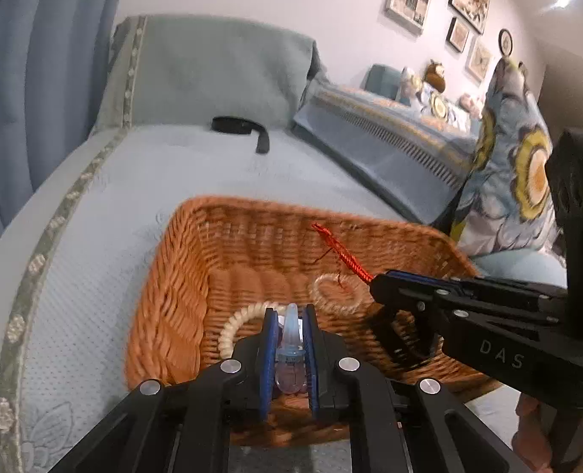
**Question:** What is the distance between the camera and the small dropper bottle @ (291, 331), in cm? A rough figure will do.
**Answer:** approximately 11cm

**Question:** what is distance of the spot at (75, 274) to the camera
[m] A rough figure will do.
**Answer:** approximately 0.19m

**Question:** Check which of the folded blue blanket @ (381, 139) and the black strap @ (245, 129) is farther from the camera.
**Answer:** the black strap

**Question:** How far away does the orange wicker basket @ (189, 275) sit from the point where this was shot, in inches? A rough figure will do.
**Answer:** approximately 7in

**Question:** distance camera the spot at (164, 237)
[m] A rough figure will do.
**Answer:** approximately 0.17m

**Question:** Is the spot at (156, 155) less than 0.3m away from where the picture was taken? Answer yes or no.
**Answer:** no

